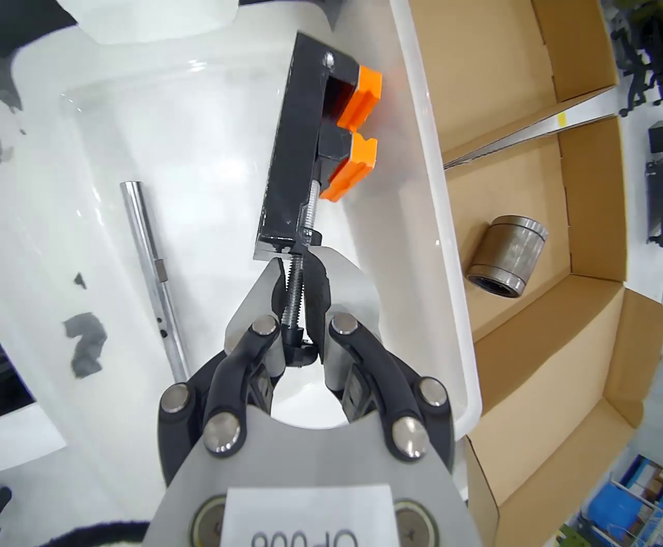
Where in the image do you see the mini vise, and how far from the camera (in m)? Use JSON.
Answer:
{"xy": [300, 155], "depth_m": 0.102}

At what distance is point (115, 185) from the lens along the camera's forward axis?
16.2cm

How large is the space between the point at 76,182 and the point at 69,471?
0.730 feet

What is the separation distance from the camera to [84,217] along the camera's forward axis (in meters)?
0.158

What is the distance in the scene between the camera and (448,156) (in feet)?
0.778

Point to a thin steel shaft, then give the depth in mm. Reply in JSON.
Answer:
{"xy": [150, 269], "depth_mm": 173}

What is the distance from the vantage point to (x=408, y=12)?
107 millimetres

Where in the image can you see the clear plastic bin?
(441, 218)

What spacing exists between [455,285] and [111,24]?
272 mm

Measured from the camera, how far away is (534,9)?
26.0 cm

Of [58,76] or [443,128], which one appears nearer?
[58,76]

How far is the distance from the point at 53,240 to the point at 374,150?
0.676ft

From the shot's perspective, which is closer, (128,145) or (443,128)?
(128,145)

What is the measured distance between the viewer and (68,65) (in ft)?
0.471

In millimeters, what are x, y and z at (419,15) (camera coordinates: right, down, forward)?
(91, -229, 215)

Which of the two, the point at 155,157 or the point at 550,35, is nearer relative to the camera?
the point at 155,157

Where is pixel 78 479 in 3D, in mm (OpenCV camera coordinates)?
(-195, 174, 180)

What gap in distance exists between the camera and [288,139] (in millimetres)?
101

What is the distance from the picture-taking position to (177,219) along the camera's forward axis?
6.90 inches

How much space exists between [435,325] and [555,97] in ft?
1.163
